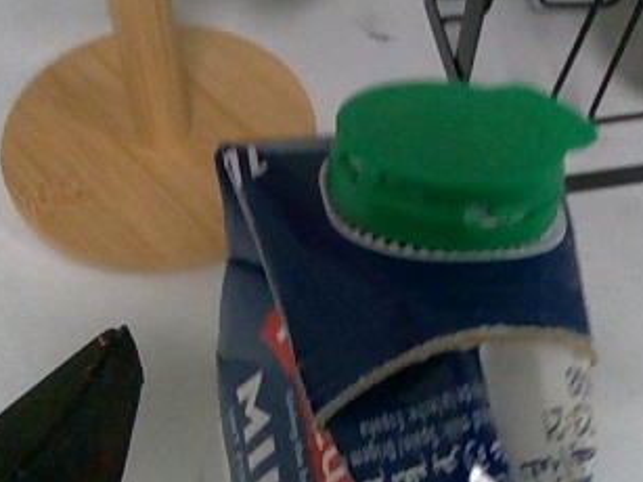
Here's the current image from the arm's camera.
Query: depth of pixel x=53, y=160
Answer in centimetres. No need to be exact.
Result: 34 centimetres
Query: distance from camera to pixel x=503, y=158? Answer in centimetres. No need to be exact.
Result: 10 centimetres
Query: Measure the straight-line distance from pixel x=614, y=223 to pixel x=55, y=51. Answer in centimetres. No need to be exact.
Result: 26 centimetres
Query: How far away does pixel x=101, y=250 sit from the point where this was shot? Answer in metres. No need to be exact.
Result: 0.32 metres
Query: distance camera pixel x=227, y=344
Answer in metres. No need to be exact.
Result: 0.18 metres
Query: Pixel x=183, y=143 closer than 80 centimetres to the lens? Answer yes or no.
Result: Yes
